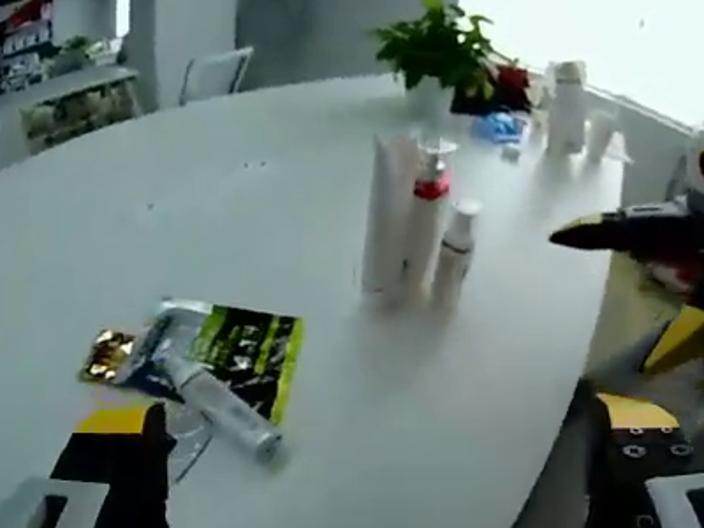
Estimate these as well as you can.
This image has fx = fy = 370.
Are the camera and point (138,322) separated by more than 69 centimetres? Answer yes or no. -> no
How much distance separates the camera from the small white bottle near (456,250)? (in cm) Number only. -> 33.4
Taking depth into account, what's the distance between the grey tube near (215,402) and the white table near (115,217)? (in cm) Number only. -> 38.9
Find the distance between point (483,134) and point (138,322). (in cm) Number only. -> 91.6
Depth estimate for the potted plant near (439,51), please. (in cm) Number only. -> 88.1
